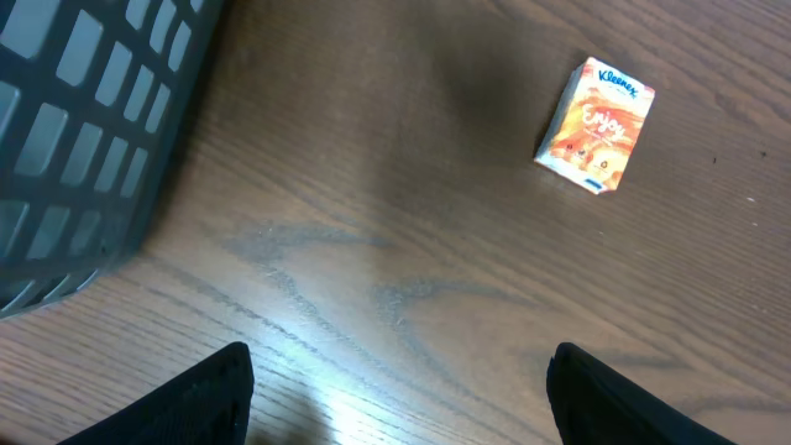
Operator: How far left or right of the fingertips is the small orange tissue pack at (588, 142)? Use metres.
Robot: Probably 0.118 m to the right.
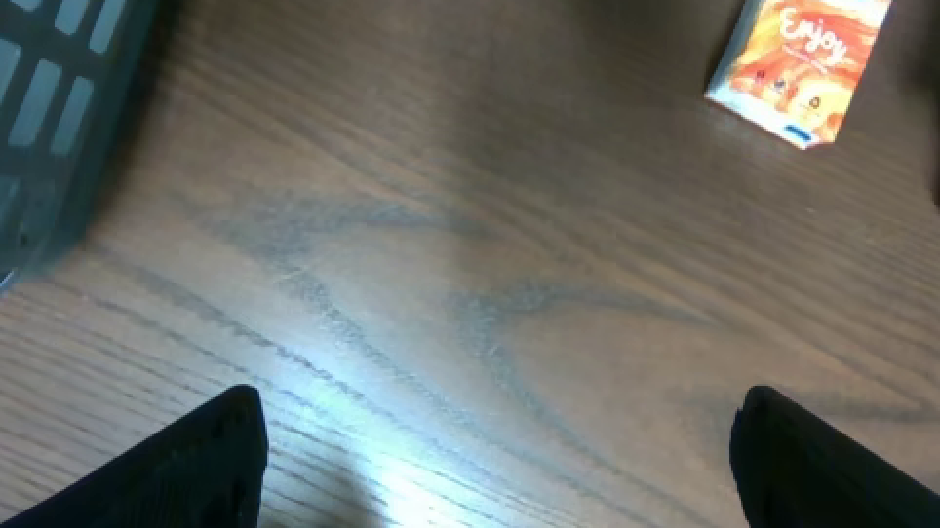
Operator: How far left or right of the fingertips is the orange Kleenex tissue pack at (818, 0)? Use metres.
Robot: Probably 0.129 m to the right.
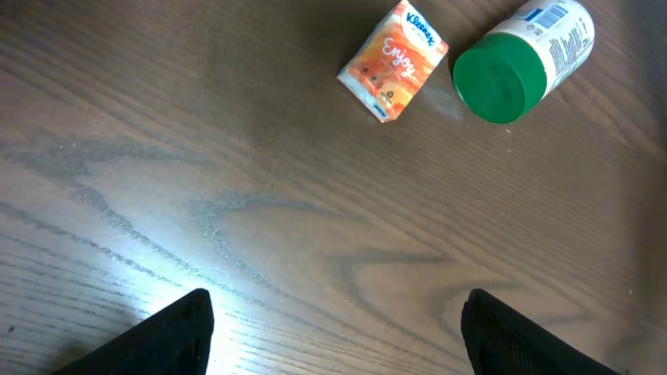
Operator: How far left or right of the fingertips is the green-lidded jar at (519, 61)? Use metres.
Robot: Probably 0.127 m to the right.
